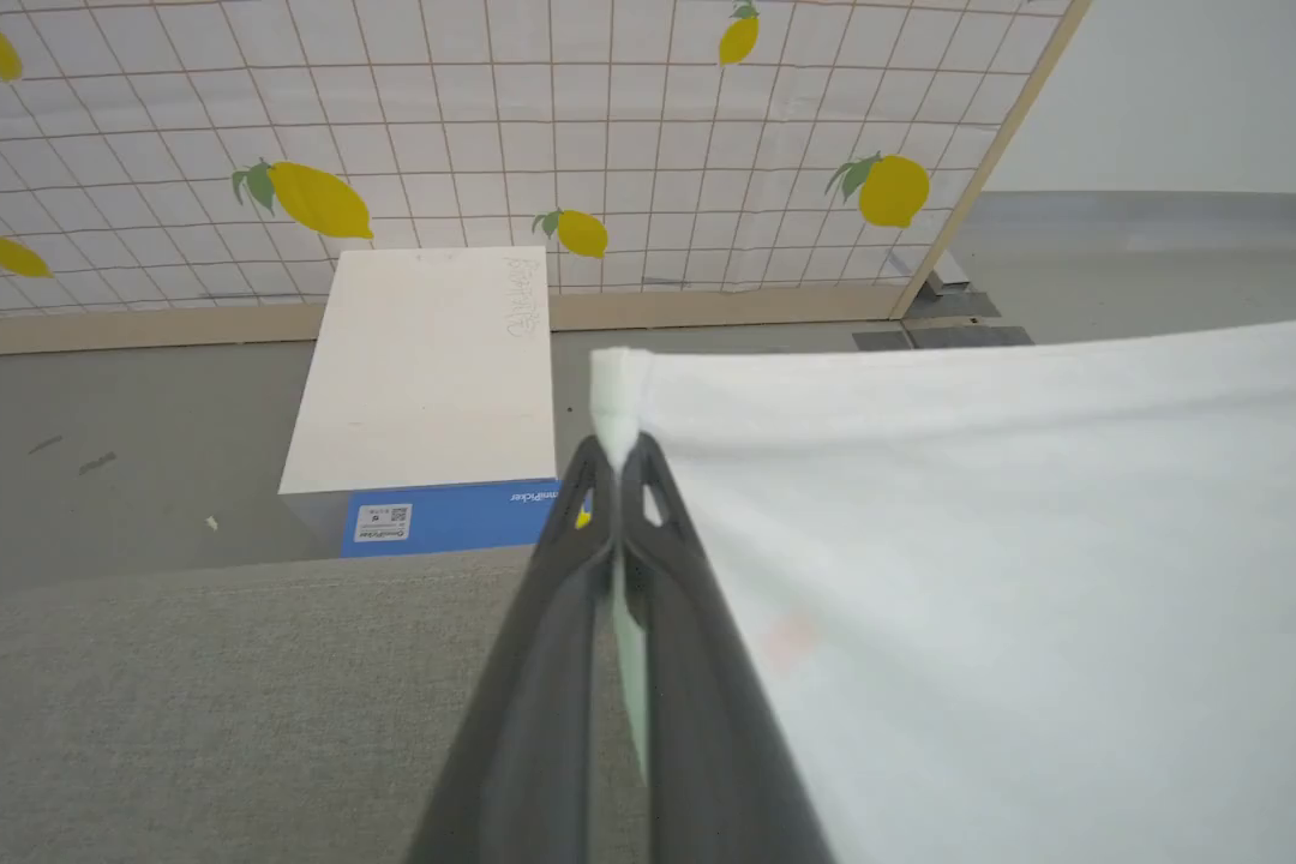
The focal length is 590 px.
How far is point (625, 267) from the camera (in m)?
0.687
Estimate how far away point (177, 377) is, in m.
0.723
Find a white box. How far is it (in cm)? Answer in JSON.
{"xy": [430, 403], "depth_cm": 52.7}
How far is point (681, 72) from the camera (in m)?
0.514
